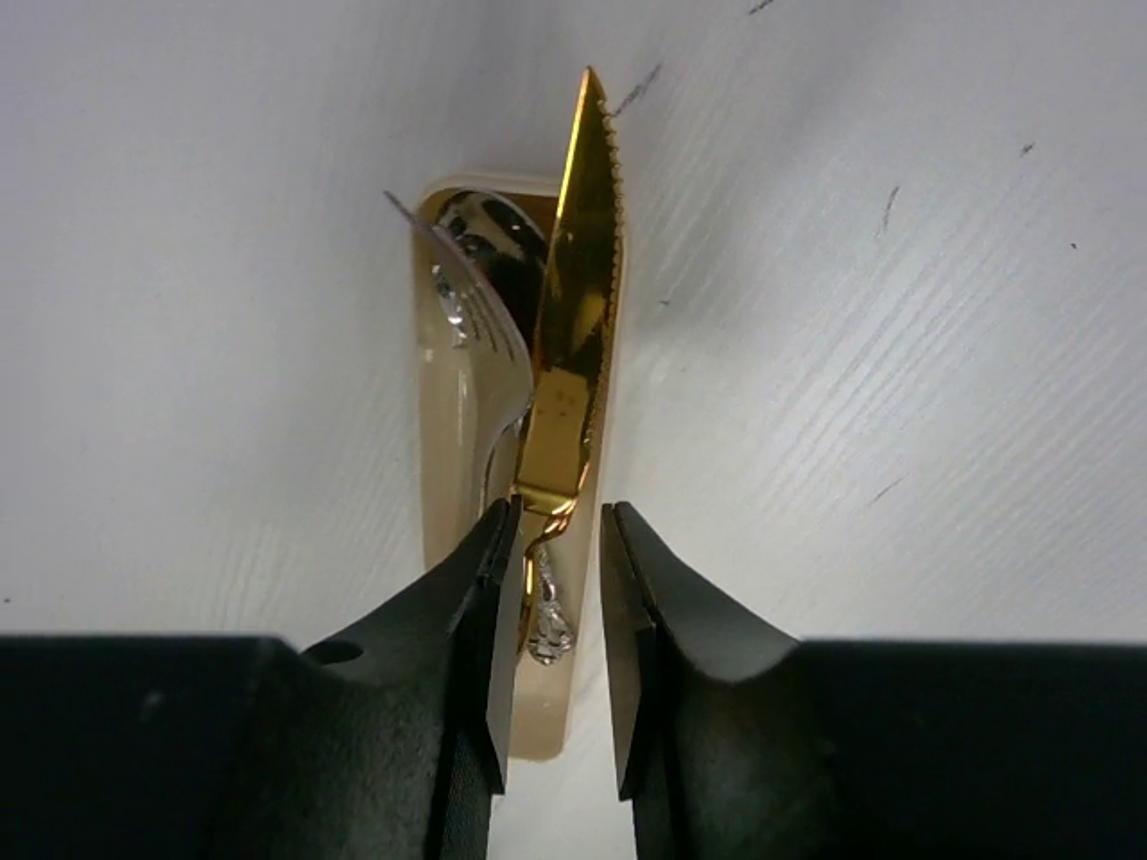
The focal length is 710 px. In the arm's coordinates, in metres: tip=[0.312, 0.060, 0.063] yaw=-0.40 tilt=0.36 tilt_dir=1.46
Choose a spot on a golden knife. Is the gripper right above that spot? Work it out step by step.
Golden knife: at (577, 269)
Going straight down, the gripper lands at: (565, 489)
Gap right in the image ~ 0.002 m
Gap up in the image ~ 0.047 m
Image right, in the arm's axes = (cos(yaw), sin(yaw)) = (cos(-0.40), sin(-0.40)) = (0.921, -0.389)
Image up, in the arm's axes = (-sin(yaw), cos(yaw)) = (0.389, 0.921)
Move = gap right * image right + gap up * image up = 0.002 * (0.921, -0.389) + 0.047 * (0.389, 0.921) = (0.020, 0.043) m
Goal = tip + move = (0.312, 0.060) + (0.020, 0.043) = (0.332, 0.103) m
Length of the move = sqrt(0.020**2 + 0.043**2) = 0.047 m
Lined up (within 0.02 m)? 0.047 >= 0.02, so no
